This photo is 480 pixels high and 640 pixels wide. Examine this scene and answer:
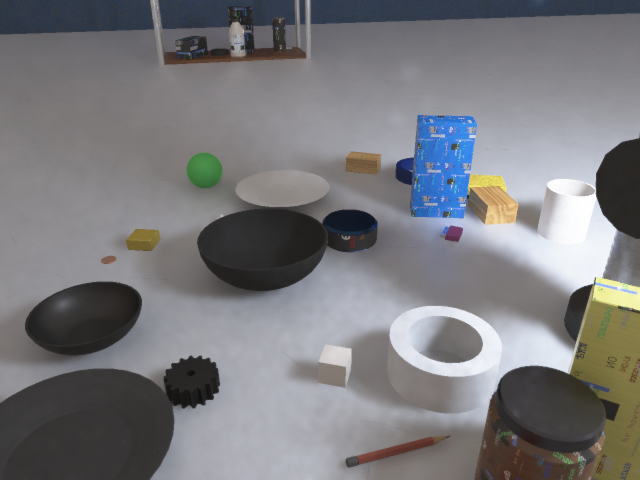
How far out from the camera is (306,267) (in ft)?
2.198

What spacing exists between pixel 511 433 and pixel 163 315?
437 mm

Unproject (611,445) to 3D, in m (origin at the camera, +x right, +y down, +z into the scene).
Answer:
(0.238, 0.168, 0.436)

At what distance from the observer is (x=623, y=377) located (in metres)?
0.406

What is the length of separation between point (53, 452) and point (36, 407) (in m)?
0.058

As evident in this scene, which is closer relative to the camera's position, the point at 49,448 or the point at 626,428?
the point at 626,428

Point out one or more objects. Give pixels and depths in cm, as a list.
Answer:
- bowl (263,248): 79.0 cm
- cube (335,365): 54.3 cm

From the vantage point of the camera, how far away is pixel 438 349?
605 mm

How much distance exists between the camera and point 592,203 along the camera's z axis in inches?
31.33

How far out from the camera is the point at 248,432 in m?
0.504

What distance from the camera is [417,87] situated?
174.2cm

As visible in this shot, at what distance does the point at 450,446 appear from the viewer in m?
0.489

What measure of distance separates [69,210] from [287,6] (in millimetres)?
2563

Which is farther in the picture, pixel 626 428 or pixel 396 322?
pixel 396 322

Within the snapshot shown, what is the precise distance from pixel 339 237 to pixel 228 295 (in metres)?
0.188

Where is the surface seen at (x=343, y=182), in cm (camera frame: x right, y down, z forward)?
(4.6, -11.2, 103.9)

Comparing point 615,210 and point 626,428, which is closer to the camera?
point 626,428

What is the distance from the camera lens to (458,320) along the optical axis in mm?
578
